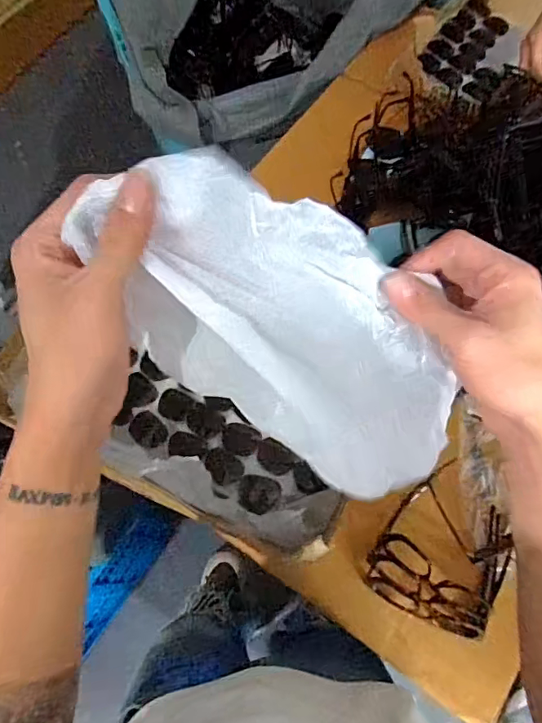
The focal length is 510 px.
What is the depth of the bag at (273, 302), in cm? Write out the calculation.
Edge pixels: (138, 165), (457, 382)
Physical size: about 23.4 cm
Size in pixels = sqrt((457 - 138)^2 + (382 - 165)^2) = 386 px
Depth = focal length * physical size / size in pixels = 510 * 23.4 / 386 = 30.9 cm
